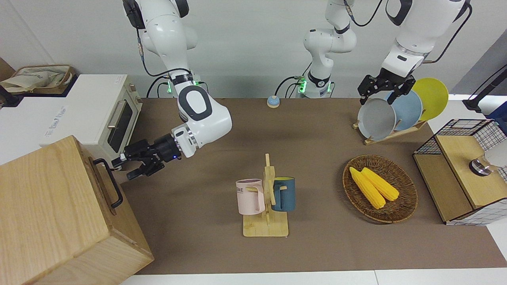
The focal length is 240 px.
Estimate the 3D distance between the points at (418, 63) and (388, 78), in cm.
7.9
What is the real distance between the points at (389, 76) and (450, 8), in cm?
19.3
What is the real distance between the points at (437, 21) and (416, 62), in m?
0.096
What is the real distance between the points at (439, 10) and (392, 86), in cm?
23.6
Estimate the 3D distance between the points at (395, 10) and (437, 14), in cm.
10.7
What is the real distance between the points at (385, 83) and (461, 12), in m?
0.220
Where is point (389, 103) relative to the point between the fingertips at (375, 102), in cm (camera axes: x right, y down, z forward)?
4.3, 0.3, -0.3
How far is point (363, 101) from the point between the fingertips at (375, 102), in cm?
5.1
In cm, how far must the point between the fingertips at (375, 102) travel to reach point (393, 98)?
5.2
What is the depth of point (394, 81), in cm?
66.9
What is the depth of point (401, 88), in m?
0.752
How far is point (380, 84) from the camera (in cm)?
70.8
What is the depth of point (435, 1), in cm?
50.6
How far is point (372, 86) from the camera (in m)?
0.734
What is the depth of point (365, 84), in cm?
71.7
